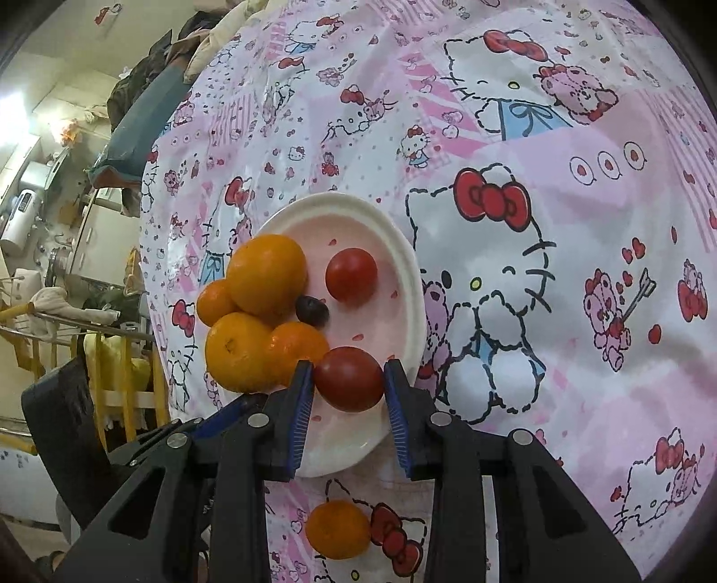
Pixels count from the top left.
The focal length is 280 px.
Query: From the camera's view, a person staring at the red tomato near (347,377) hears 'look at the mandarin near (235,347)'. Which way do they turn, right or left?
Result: left
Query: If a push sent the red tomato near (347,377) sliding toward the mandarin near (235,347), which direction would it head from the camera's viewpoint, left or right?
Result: left
